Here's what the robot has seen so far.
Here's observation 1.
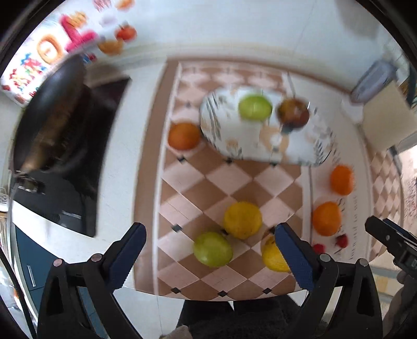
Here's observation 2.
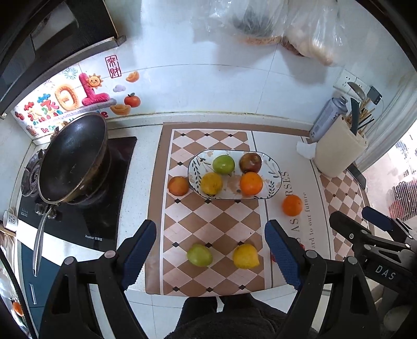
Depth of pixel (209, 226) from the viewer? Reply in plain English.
40.4 cm.
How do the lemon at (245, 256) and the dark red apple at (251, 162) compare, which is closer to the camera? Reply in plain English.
It looks like the lemon is nearer.
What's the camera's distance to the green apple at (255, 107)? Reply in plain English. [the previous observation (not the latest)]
24.4 cm.
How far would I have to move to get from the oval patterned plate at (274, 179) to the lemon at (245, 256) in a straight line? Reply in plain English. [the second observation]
About 24.7 cm apart.
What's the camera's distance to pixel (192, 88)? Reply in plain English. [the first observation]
Looks like 31.8 cm.
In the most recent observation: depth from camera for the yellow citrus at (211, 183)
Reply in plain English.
About 39.9 cm.
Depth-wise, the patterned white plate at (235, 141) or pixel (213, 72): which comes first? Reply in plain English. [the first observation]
The closer one is the patterned white plate at (235, 141).
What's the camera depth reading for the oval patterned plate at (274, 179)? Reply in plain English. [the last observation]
About 45.9 cm from the camera.
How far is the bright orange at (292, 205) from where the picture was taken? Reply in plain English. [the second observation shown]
39.4 cm or so.
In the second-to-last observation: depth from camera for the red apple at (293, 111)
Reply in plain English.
It's about 24.0 cm away.
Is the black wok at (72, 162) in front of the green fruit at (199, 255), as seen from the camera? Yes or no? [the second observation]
No
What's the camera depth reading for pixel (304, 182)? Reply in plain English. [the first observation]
27.0 cm, roughly.
